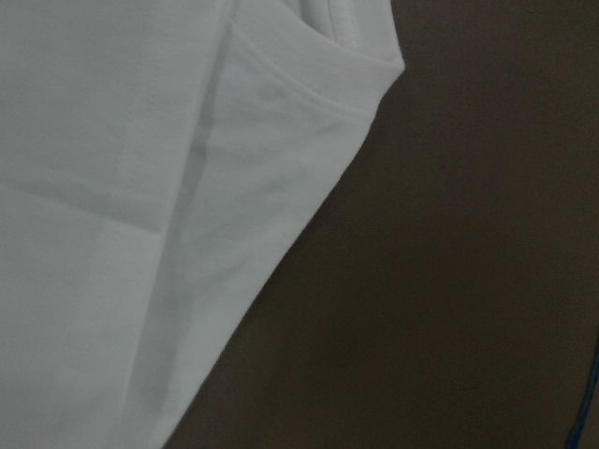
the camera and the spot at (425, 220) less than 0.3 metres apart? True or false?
true
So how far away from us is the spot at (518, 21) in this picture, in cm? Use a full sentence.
From where the picture was taken, the spot at (518, 21) is about 20.2 centimetres away.
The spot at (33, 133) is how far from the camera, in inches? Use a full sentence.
The depth of the spot at (33, 133) is 5.8 inches.
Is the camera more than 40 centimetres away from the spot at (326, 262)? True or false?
false
